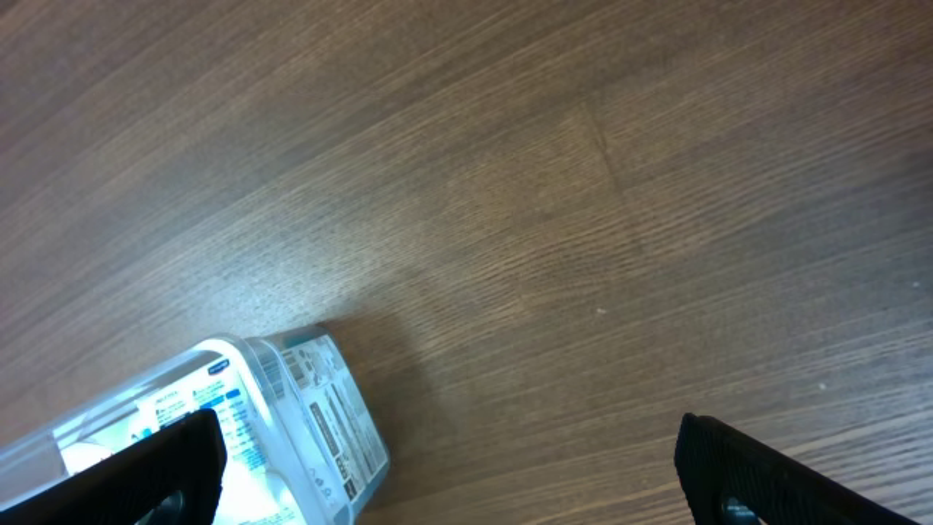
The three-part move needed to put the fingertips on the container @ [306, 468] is 7.8 centimeters left, 12.0 centimeters down and 9.7 centimeters forward.
